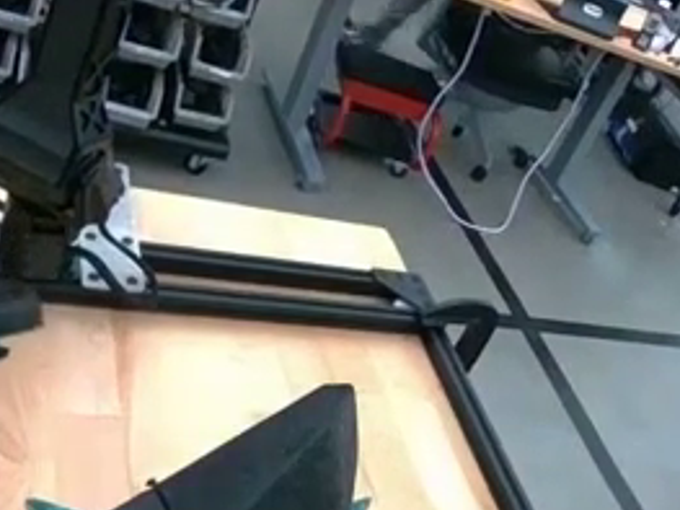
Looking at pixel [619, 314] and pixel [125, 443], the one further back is pixel [619, 314].
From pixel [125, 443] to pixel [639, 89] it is 13.7 feet.
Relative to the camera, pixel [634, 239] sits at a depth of 11.3 feet.
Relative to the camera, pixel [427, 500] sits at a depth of 2.3 feet.
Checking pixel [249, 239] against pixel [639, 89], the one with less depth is pixel [249, 239].
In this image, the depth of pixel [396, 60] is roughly 10.3 feet.
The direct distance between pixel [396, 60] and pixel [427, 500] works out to 8.6 feet.
